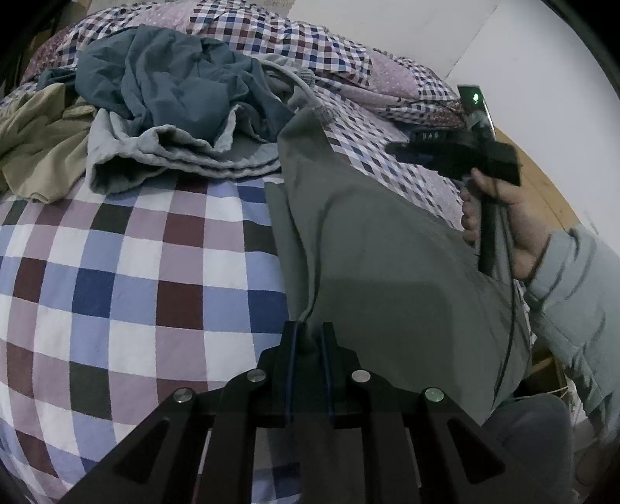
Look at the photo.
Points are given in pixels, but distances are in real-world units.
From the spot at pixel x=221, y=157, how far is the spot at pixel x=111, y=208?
Around 9.7 cm
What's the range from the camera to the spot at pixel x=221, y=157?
Around 17.2 cm
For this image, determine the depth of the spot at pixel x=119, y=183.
Around 11.5 cm
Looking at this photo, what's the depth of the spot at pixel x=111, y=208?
Around 10.9 cm
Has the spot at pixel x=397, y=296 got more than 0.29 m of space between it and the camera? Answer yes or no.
No
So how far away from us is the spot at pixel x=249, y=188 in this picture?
Around 18.1 cm
